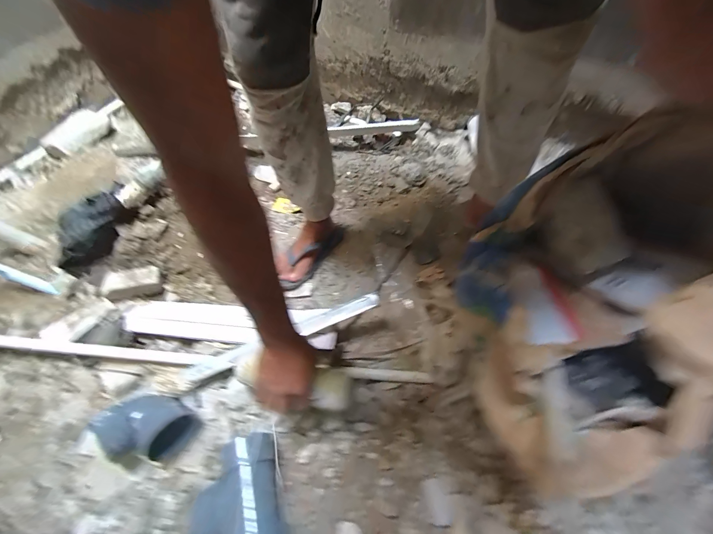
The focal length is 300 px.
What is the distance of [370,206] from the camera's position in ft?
3.084

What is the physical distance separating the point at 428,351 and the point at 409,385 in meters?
0.104

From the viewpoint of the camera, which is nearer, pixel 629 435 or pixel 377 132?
pixel 629 435

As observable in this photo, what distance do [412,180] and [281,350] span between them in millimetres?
712

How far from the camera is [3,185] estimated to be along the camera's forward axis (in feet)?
4.115

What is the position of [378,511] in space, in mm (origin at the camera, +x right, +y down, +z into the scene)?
(39, 434, 541)

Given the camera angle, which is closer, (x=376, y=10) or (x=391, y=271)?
(x=391, y=271)

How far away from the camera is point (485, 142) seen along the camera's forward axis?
609mm

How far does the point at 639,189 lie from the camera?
1.065 ft

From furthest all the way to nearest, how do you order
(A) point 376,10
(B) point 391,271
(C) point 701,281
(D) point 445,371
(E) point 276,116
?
(A) point 376,10, (B) point 391,271, (D) point 445,371, (E) point 276,116, (C) point 701,281

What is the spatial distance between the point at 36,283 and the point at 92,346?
390 mm

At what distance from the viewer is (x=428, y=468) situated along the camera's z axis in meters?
0.547

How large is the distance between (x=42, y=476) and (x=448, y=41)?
1400 millimetres

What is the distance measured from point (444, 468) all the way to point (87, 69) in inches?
77.12

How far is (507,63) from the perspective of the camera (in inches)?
19.21

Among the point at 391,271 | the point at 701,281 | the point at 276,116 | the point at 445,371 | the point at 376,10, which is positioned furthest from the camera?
the point at 376,10

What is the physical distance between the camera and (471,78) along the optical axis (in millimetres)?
874

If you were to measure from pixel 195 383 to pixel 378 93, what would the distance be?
1.064 meters

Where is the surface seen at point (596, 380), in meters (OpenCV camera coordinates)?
(0.221, 0.105, 0.281)

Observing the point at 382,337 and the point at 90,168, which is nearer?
the point at 382,337

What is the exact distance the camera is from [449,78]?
2.987 ft

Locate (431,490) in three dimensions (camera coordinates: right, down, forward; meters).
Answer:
(0.137, 0.407, 0.554)

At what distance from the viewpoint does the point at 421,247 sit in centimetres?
82.6
